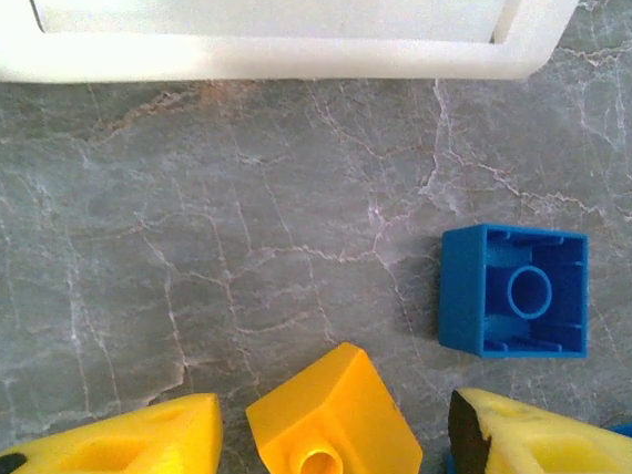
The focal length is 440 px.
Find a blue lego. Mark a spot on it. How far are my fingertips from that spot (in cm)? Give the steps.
Where the fingertips would meet: pixel (332, 413), depth ≈ 9.4 cm
Blue lego: pixel (516, 292), depth ≈ 11.5 cm
Ahead = object depth - fingertip depth = 11.5 - 9.4 = 2.1 cm
Right of the fingertips ≈ 4.9 cm
Down from the fingertips ≈ -2.4 cm
Distance = sqrt(ahead^2 + right^2 + down^2) = sqrt(2.1^2 + 4.9^2 + (-2.4)^2) = 5.8 cm
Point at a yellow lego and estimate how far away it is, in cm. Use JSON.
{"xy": [335, 440], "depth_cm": 8.5}
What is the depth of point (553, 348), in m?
0.109
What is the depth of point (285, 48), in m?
0.084
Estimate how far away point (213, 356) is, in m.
0.108
